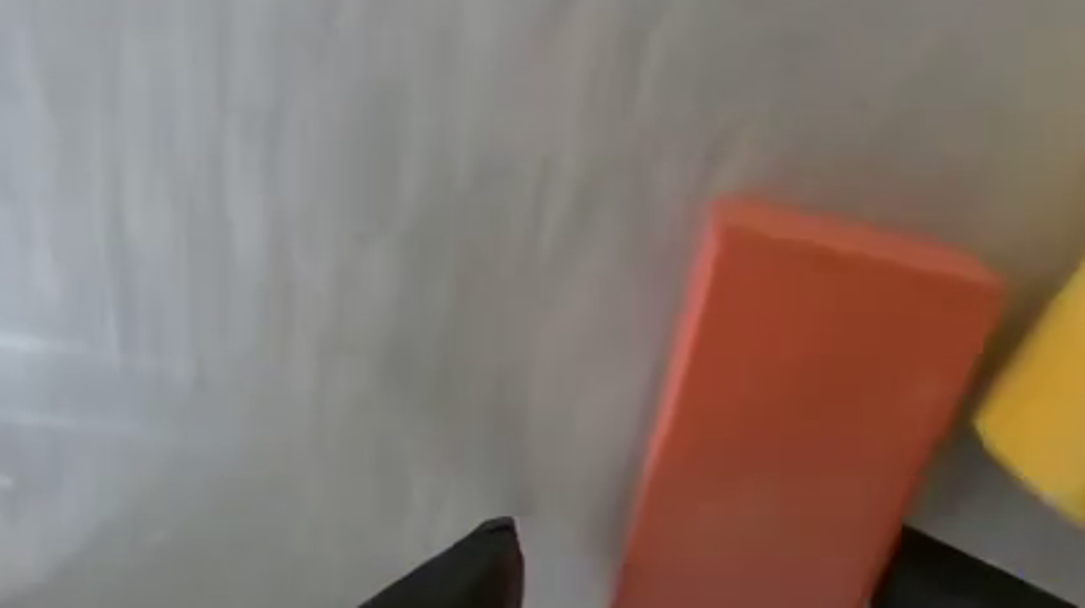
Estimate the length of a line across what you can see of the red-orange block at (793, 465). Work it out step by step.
Physical span ≈ 2.8 cm
Edges: (653, 429), (910, 496)
Apparent span = √((910 − 653)² + (496 − 429)²) = 266 px
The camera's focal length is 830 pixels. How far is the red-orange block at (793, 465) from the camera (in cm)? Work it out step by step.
Depth = focal length × physical span ÷ apparent span = 830 × 2.8 ÷ 266 = 8.7 cm
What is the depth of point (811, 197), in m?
0.094
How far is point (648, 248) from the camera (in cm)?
9.8
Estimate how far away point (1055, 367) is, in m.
0.077
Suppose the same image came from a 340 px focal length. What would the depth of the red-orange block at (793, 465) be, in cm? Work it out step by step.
Depth = focal length × physical span ÷ apparent span = 340 × 2.8 ÷ 266 = 3.6 cm
